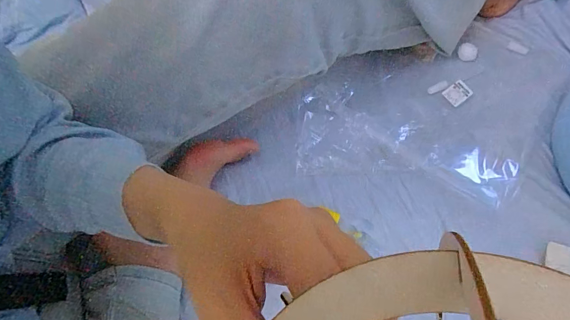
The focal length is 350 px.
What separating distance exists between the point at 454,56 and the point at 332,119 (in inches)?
9.04

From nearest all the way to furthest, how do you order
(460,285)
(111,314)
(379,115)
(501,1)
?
(460,285), (111,314), (379,115), (501,1)

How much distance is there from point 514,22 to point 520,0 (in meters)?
0.039

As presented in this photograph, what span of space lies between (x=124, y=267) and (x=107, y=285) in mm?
25

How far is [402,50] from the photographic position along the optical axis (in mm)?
541

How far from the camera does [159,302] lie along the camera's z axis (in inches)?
16.11

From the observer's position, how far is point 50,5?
0.639 meters

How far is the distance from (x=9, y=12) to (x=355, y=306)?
770 millimetres

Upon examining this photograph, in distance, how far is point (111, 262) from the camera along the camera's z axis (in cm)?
42.1

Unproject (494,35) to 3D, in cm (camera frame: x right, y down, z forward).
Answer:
(35.7, -21.2, 56.8)

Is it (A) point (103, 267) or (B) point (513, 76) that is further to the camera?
(B) point (513, 76)

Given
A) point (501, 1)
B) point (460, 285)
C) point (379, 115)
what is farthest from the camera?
point (501, 1)

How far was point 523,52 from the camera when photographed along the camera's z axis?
543mm

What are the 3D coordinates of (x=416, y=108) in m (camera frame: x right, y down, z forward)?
(0.202, -0.079, 0.516)

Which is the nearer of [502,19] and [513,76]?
[513,76]

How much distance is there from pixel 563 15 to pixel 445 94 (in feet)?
0.855

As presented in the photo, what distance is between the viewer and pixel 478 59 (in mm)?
540

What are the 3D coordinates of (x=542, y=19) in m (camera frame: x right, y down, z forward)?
(0.438, -0.240, 0.563)

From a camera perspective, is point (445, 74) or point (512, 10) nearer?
point (445, 74)

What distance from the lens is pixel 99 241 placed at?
421mm

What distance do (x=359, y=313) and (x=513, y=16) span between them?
69.4 cm

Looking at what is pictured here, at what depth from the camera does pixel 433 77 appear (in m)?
0.525

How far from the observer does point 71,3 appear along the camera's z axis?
0.652 m
